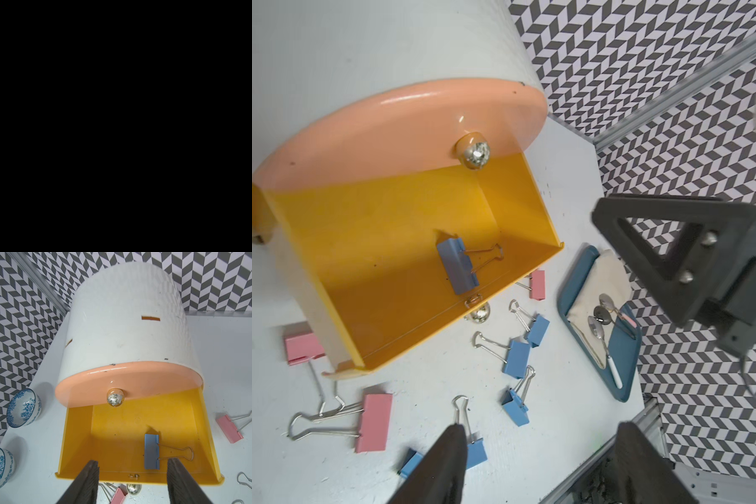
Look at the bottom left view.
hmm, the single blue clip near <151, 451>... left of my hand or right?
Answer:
right
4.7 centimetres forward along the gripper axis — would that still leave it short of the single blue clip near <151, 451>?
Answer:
yes
